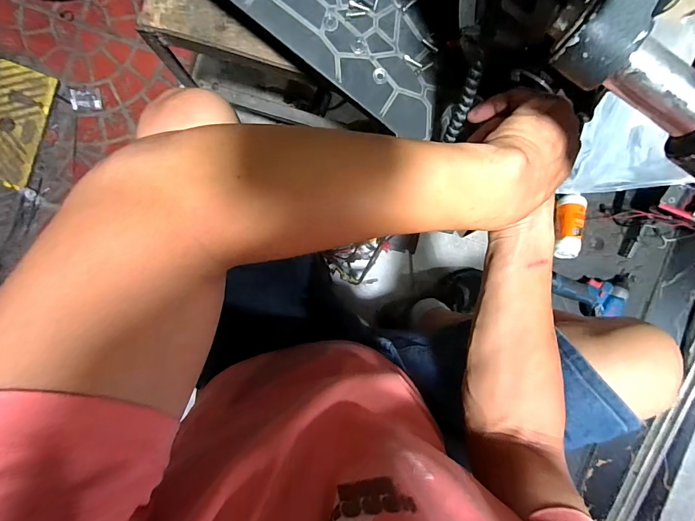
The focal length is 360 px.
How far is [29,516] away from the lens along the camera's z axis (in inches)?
4.90

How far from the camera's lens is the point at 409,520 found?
8.02 inches

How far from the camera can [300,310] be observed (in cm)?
49.5

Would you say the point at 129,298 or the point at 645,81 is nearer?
the point at 129,298

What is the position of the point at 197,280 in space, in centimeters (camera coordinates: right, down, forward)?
(-7.8, 1.0, 18.4)

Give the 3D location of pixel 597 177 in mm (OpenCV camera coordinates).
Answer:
(560, -185, 795)

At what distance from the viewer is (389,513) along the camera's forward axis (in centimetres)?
20.5

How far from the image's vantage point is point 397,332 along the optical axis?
0.63 meters

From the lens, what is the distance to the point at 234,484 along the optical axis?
7.76 inches

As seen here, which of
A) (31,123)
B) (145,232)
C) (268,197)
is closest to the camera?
(145,232)

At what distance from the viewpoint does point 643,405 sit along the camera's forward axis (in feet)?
1.32

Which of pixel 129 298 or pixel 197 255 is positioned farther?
pixel 197 255

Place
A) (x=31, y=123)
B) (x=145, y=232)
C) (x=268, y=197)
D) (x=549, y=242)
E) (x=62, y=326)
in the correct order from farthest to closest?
1. (x=31, y=123)
2. (x=549, y=242)
3. (x=268, y=197)
4. (x=145, y=232)
5. (x=62, y=326)

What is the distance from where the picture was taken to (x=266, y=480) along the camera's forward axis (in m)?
0.20

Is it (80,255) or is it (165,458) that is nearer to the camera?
(80,255)

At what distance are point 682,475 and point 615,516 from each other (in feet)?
0.72

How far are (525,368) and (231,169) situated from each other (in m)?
0.35

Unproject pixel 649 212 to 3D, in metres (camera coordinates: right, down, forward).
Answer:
(0.698, -0.112, 0.823)

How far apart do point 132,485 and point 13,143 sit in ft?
2.94

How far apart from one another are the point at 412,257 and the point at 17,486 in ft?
2.60

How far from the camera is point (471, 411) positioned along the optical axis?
0.40m

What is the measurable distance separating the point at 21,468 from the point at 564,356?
1.596 ft

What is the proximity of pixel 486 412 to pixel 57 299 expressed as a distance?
39.0 cm
